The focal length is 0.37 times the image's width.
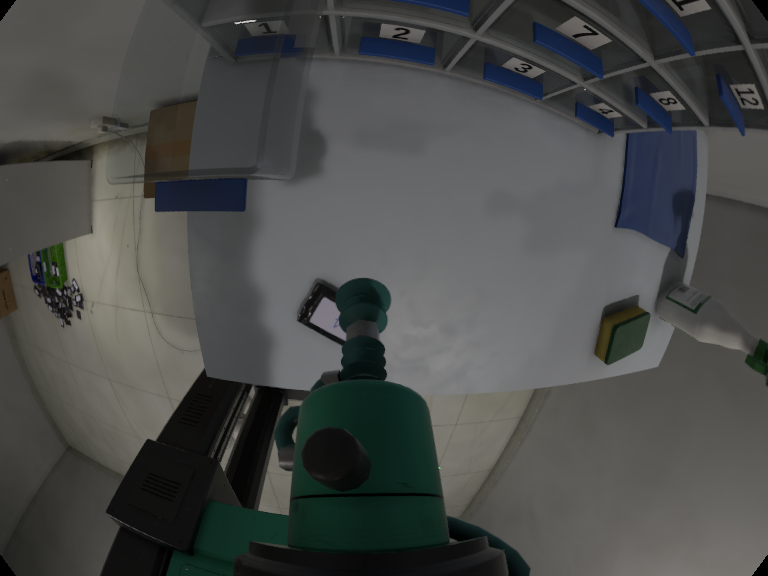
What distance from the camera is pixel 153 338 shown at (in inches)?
46.01

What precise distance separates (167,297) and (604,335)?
5.233 ft

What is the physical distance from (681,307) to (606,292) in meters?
0.173

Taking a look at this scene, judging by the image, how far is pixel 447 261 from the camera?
0.855 feet

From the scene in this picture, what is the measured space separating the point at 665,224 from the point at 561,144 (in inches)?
9.97

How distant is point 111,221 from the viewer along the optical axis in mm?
937

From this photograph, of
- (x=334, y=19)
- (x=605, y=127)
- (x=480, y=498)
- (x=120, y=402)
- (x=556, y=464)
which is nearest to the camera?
(x=334, y=19)

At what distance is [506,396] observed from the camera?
1507mm

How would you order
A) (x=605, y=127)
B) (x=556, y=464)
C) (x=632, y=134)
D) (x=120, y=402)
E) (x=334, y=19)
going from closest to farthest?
(x=334, y=19) → (x=605, y=127) → (x=632, y=134) → (x=556, y=464) → (x=120, y=402)

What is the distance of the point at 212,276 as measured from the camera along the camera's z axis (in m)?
0.242

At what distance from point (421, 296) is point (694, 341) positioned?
113.7cm

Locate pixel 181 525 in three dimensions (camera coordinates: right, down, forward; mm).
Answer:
(-264, 309, 203)

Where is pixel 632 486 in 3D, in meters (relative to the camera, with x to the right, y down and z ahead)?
(1.058, 0.845, 0.641)

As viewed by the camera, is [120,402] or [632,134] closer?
[632,134]

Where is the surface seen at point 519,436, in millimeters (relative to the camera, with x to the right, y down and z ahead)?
(914, 1001, 1566)

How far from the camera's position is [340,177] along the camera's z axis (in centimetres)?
22.6

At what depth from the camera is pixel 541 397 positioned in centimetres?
143.8

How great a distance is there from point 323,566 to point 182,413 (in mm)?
577

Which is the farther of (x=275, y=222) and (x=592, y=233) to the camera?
(x=592, y=233)

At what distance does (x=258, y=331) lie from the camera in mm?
266

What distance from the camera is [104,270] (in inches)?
39.70

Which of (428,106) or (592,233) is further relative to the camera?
(592,233)

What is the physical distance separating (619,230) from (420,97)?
0.961 ft
